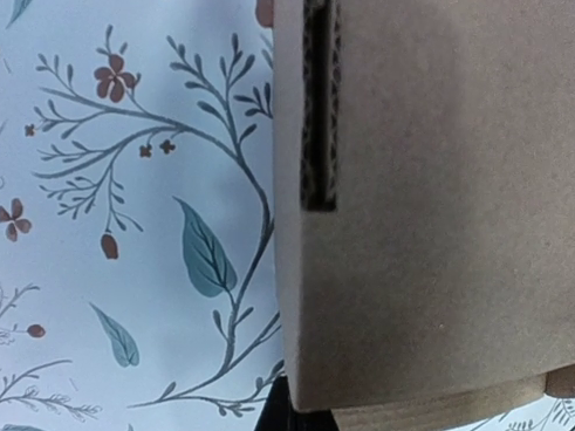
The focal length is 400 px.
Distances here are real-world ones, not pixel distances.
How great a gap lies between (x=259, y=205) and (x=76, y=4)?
8.1 cm

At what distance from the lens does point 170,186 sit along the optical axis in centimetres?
11.1

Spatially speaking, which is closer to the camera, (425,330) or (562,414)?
(425,330)

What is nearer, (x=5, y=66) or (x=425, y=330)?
(x=425, y=330)

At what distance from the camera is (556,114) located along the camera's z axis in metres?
0.043

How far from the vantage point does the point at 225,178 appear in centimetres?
11.1

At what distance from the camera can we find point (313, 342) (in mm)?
53

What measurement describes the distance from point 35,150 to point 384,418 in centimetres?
13.6

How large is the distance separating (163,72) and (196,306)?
71 mm

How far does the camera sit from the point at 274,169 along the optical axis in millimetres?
100

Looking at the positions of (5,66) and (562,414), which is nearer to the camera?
(5,66)

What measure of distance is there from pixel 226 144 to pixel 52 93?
56 millimetres

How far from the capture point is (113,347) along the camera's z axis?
0.125 metres

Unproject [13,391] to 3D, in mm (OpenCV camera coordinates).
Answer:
(-115, 76, 130)

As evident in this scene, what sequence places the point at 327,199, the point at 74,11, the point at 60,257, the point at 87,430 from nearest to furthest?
1. the point at 327,199
2. the point at 74,11
3. the point at 60,257
4. the point at 87,430

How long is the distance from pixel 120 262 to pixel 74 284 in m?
0.020

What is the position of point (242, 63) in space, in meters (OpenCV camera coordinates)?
(-0.012, -0.041, 0.102)

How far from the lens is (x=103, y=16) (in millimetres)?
95

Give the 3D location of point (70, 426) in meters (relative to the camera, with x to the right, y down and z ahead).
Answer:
(-0.091, 0.090, 0.136)

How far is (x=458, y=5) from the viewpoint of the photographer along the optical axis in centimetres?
3.6

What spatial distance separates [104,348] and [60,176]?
0.200 feet

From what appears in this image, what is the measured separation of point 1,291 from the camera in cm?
11.7

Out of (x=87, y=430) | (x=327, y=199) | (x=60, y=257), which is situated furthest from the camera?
(x=87, y=430)
